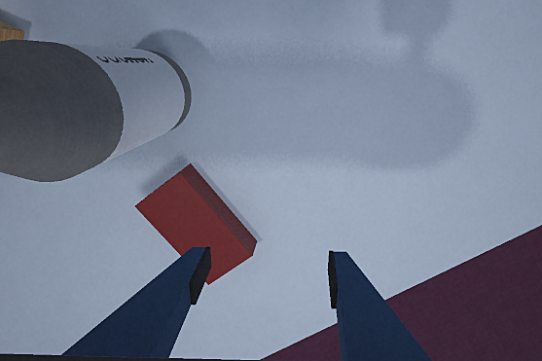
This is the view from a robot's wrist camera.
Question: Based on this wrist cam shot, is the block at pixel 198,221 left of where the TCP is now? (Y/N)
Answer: Y

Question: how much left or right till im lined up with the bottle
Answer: Left 86 millimetres

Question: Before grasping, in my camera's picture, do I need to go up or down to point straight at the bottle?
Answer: Up

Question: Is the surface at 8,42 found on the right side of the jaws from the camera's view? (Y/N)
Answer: N

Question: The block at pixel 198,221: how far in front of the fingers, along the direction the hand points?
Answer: Approximately 138 millimetres

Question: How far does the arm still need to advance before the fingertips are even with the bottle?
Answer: Approximately 46 millimetres

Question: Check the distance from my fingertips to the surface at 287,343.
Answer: Approximately 261 millimetres

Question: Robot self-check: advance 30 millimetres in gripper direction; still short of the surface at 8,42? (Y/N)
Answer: Y

